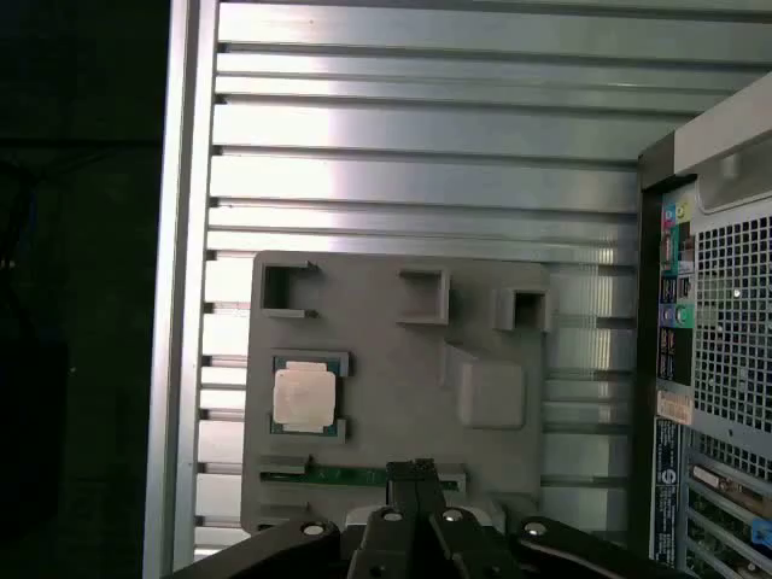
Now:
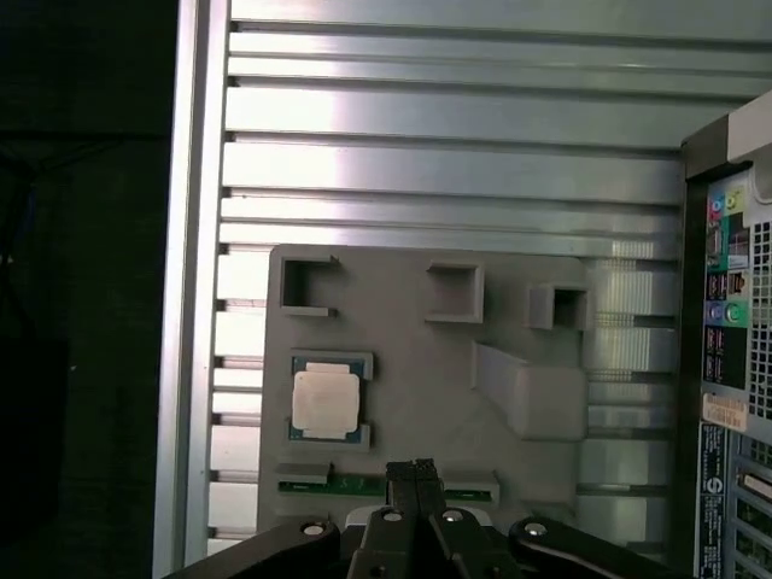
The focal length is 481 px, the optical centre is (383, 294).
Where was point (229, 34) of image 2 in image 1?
[217, 54]
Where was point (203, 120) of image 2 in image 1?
[192, 135]
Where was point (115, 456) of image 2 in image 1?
[114, 456]
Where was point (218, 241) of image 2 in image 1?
[206, 248]
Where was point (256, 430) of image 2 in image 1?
[240, 424]
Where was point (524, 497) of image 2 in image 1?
[491, 488]
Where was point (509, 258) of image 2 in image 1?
[477, 264]
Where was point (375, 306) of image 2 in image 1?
[352, 309]
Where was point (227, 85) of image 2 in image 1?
[214, 102]
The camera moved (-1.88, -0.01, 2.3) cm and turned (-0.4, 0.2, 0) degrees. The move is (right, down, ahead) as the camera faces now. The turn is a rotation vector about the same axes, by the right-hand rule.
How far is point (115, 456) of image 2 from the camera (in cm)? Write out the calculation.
Same point in image 1: (114, 456)
Lens distortion: small
With the camera's turn undone = (114, 456) rotated by (0.4, -0.2, 0) degrees = (112, 453)
Shift in x = 112 - 115 = -3 px, too small to triangulate
Estimated depth ≈ 116.3 cm
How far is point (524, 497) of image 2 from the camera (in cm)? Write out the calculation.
Same point in image 1: (491, 488)
Lens distortion: small
With the camera's turn undone = (491, 488) rotated by (0.4, -0.2, 0) degrees = (489, 484)
Shift in x = 489 - 524 = -35 px
Pixels from centre = 489 - 383 = 106 px
Depth = (focal length × move right - pixels from centre × move ahead) / shift = (481 × (-1.88) - 106 × 2.3) / (-35) = (-904.28 - 243.8) / (-35) = -1148.08 / (-35) = 32.8 cm
